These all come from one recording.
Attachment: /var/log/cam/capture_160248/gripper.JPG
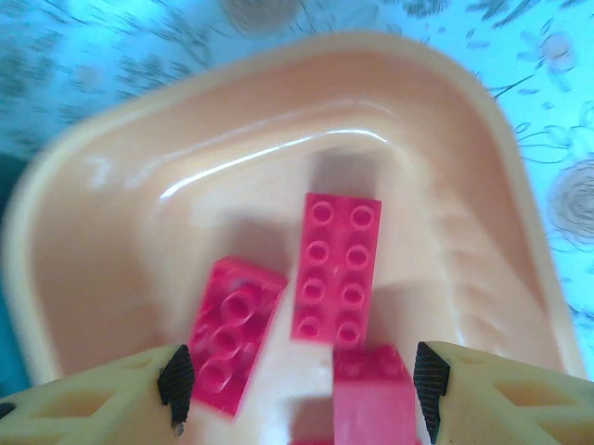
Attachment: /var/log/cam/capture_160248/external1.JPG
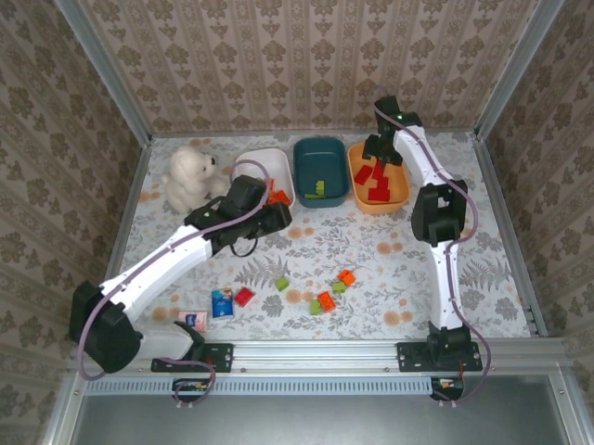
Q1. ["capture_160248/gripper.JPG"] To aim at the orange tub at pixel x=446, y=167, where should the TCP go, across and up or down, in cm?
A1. 6.1 to the right / 2.8 up

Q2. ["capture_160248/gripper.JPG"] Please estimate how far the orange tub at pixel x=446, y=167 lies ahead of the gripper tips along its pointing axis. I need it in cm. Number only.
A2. 7.8

